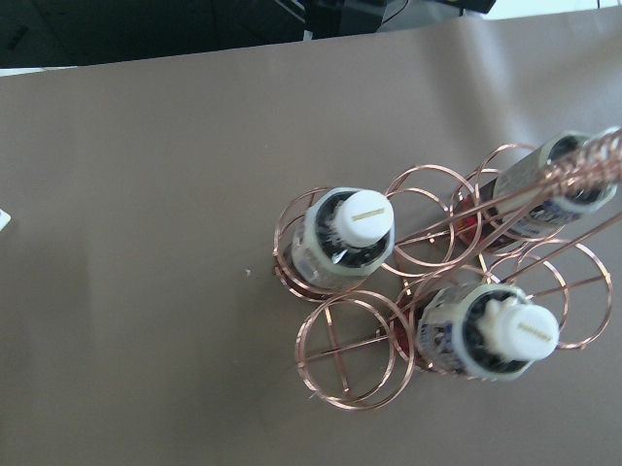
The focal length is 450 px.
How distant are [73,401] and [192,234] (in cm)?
19.3

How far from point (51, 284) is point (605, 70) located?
0.69 metres

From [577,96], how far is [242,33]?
0.42m

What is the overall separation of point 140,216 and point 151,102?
133 millimetres

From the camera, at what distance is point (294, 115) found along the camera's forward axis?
0.52m

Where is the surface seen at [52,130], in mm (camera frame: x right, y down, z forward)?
(-281, -115, 491)

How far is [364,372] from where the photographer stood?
45.4cm

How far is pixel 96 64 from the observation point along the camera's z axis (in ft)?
1.83

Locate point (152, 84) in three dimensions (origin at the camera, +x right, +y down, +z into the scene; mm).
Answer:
(-181, -171, 513)

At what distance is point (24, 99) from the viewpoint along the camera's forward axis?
0.50 m

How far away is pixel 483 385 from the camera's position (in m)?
0.46

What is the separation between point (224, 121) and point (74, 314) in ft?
0.83

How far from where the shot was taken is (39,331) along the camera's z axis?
438 millimetres

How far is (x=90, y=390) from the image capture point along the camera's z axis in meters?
0.43

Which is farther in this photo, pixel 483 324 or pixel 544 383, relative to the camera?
pixel 544 383

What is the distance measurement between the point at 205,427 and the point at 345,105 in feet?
1.23

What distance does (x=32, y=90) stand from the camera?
50.0 centimetres

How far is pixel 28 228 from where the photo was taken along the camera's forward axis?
463mm

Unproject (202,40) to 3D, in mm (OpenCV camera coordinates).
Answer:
(-132, -237, 547)

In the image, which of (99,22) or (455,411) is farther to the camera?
(99,22)

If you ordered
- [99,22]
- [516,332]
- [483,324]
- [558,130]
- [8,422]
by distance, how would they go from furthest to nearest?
[558,130] > [99,22] > [8,422] > [483,324] > [516,332]

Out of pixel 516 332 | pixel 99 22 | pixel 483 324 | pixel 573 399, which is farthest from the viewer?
pixel 99 22
